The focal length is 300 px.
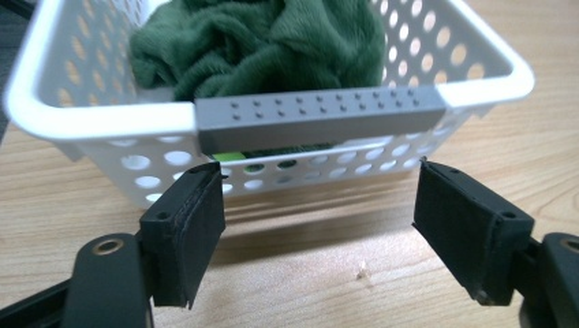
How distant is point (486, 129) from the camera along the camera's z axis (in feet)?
0.671

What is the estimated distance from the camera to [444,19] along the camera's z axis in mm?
145

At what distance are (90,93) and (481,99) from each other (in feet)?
0.476

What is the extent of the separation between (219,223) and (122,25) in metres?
0.144

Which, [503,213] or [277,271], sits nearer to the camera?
[503,213]

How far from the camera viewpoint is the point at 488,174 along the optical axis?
181 mm

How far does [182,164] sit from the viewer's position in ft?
0.302

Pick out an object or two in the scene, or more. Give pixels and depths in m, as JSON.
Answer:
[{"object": "green cloth", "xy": [273, 41], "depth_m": 0.118}]

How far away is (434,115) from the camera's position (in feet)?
0.327

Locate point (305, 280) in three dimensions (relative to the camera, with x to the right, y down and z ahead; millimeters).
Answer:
(7, 53, 134)

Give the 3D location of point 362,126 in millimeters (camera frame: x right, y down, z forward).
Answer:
(23, -12, 95)

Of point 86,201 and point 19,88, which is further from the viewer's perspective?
point 86,201

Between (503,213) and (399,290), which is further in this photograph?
(399,290)

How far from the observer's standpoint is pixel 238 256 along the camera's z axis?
13.7 cm

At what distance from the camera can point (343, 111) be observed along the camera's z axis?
0.295 feet

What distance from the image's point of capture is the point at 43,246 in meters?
0.129

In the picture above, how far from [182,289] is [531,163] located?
22.2 cm

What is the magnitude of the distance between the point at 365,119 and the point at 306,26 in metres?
0.047
